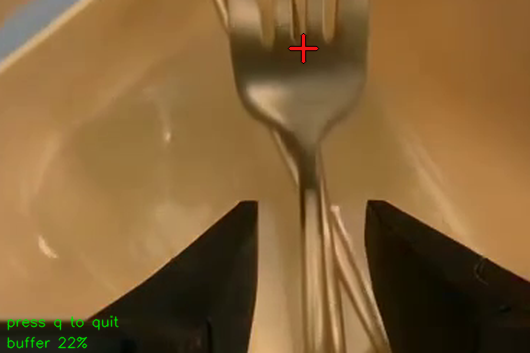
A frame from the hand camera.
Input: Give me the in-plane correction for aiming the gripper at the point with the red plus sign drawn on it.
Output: Left: 4 mm, then up: 36 mm
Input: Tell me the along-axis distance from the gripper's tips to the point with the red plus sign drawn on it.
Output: ~27 mm
